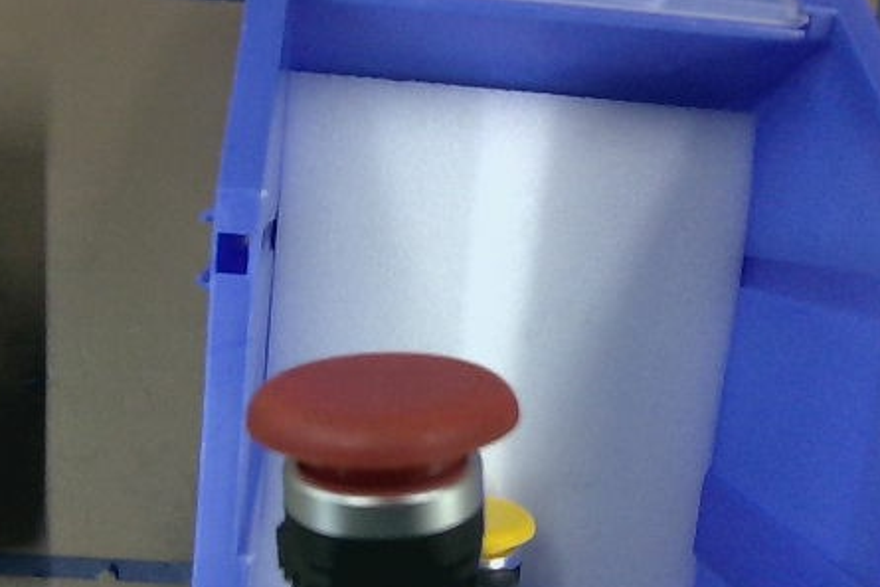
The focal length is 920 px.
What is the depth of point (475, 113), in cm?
33.3
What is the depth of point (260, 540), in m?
0.28
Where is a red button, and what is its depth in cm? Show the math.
Position in the image: (382, 437)
Edge pixels: (248, 422), (517, 422)
Apparent size = 517 - 248 = 269 px
True size ~ 4.1 cm
Distance from the camera = focal length * true size / apparent size = 920 * 4.1 / 269 = 14.0 cm
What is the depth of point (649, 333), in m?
0.35
